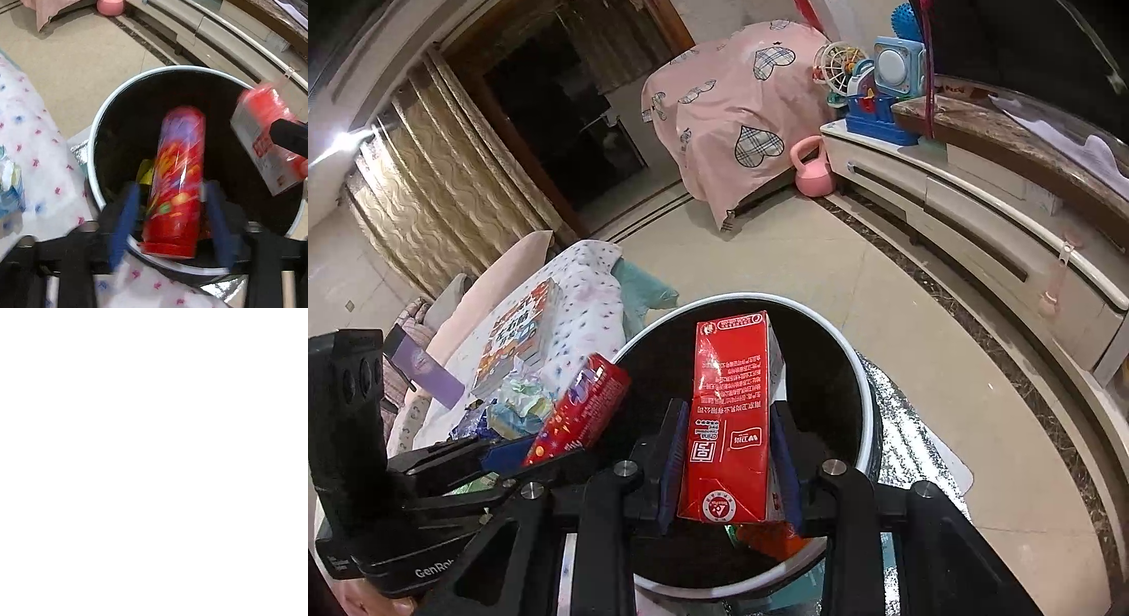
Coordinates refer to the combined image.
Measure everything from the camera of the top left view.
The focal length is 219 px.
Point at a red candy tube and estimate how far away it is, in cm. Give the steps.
Position in the image: (175, 182)
Edges: (153, 177), (202, 186)
Span in the image = sqrt((202 - 153)^2 + (186 - 177)^2) = 50 px
Physical span ≈ 2.5 cm
Depth = focal length * physical span / span in the image = 219 * 2.5 / 50 = 10.9 cm
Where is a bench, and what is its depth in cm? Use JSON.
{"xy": [14, 125], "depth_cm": 18.1}
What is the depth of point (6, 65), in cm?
25.0
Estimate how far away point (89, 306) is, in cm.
4.1
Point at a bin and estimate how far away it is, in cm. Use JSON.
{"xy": [109, 125], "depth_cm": 18.6}
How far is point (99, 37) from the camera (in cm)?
105.4
